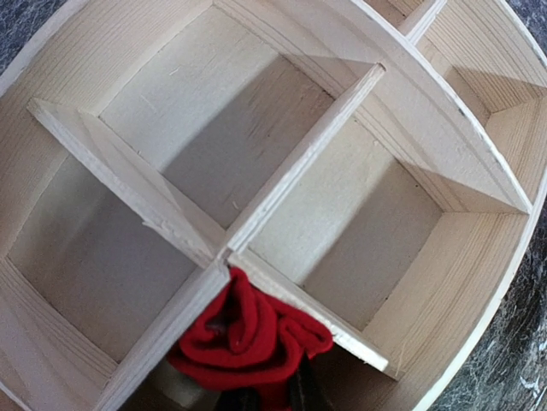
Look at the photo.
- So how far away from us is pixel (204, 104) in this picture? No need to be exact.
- 11 cm
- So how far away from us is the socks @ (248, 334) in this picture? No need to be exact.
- 7 cm
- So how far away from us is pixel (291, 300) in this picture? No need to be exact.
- 8 cm
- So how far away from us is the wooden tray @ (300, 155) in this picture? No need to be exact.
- 8 cm
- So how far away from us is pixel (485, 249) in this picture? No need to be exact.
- 9 cm
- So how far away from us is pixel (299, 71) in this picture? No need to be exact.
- 11 cm
